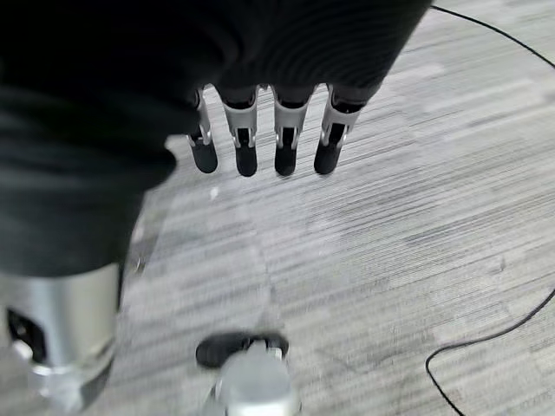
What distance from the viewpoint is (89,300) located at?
15.4 cm

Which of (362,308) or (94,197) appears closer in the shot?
(94,197)

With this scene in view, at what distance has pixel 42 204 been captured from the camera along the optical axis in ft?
0.361

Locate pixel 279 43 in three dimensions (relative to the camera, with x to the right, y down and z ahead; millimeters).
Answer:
(5, -63, 98)

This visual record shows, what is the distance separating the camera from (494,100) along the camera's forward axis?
796 millimetres

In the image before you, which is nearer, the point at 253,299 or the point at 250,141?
the point at 250,141

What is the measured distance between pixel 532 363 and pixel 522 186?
1.394ft

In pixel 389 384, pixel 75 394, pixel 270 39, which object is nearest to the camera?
pixel 270 39

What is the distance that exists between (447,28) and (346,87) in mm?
1124

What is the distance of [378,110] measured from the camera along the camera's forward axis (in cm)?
79.4

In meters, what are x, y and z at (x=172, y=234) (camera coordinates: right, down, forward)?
(-0.232, 0.033, 0.688)

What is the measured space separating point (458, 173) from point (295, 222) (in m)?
0.450

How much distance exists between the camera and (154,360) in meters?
0.600

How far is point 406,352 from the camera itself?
598 mm

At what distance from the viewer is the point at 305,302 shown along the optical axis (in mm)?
629

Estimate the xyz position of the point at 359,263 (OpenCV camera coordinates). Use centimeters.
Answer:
(22.6, 10.0, 65.3)

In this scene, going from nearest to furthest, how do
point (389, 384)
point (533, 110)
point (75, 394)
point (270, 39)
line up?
point (270, 39) < point (75, 394) < point (389, 384) < point (533, 110)

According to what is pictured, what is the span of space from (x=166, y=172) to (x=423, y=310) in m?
0.677

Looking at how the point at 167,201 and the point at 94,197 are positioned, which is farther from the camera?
the point at 167,201

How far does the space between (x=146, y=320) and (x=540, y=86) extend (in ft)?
4.222

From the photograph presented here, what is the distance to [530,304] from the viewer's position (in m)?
0.619

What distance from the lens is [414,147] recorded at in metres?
0.748

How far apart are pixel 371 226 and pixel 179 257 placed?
0.480 metres
